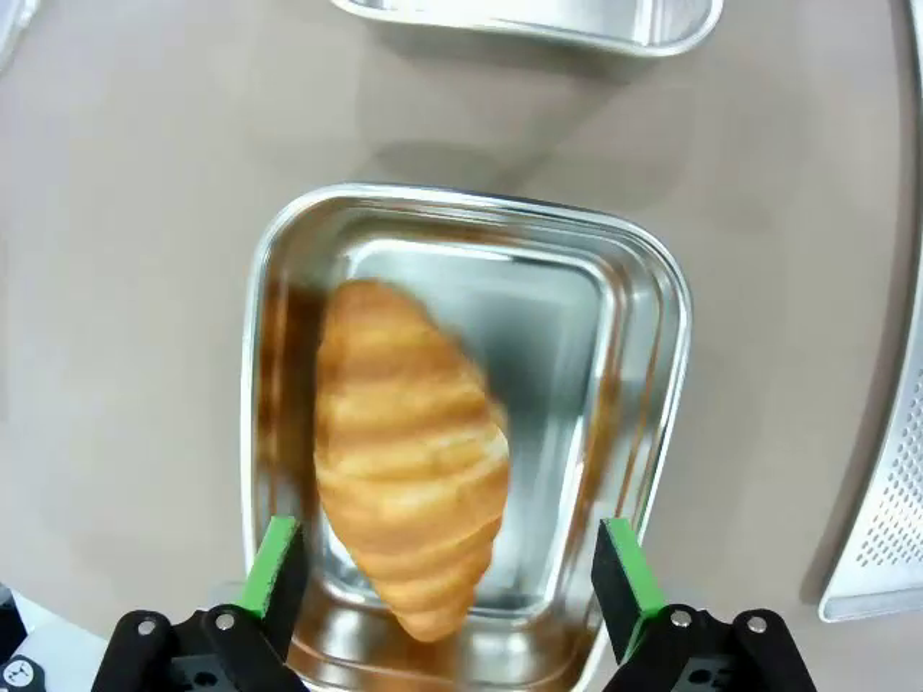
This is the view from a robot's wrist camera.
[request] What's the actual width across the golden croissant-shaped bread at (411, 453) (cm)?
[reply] 7 cm.
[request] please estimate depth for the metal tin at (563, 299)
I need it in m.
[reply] 0.19 m.
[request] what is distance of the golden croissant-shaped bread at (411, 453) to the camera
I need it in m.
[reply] 0.16 m.
